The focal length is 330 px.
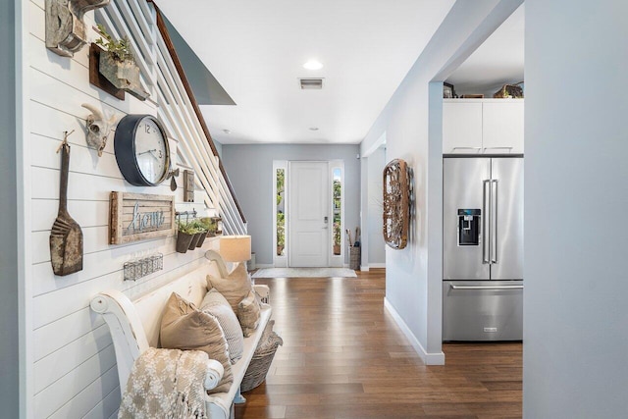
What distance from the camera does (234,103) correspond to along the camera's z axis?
4.24m

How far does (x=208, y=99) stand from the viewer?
425 centimetres

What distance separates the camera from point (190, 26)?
241cm

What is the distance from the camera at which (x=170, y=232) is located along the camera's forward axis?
6.91ft

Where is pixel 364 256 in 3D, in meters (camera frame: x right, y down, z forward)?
(1.03, 0.96, 6.67)

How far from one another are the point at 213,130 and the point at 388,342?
4.50 meters

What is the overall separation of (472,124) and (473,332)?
78.6 inches

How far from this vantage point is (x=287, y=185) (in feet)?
23.2

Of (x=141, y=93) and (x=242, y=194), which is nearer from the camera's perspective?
(x=141, y=93)

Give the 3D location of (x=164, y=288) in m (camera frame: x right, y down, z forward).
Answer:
(-0.88, 0.46, 1.92)

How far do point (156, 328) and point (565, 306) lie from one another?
187 cm

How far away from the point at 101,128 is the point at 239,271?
1385 mm

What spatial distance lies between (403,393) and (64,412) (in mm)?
2003

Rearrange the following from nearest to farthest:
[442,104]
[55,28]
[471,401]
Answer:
1. [55,28]
2. [471,401]
3. [442,104]

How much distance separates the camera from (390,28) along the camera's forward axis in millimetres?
2455

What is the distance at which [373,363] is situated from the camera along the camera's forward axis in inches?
110

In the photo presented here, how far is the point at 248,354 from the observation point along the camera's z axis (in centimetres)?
198

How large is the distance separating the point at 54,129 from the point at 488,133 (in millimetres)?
3271

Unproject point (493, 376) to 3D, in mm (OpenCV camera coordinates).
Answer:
(1411, 1315, 2580)

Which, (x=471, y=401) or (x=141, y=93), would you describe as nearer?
(x=141, y=93)

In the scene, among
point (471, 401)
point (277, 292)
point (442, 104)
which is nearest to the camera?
point (471, 401)

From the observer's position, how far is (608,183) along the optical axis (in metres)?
1.03

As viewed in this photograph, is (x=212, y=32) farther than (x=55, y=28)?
Yes
